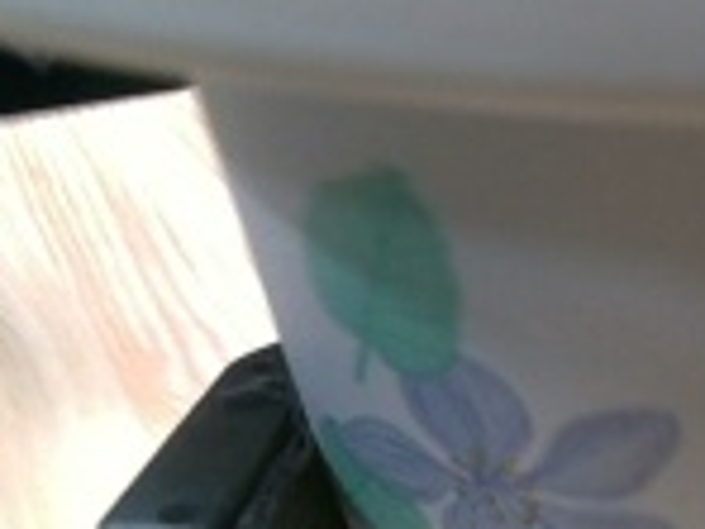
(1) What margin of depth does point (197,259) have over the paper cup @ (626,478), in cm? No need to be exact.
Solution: Approx. 31 centimetres.
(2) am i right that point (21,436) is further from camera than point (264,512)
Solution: Yep.
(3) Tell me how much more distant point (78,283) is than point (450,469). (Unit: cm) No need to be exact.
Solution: Approx. 29 centimetres.
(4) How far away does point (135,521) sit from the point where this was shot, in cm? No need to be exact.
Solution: Approx. 7 centimetres.
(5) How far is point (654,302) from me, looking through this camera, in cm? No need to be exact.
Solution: Approx. 5 centimetres.
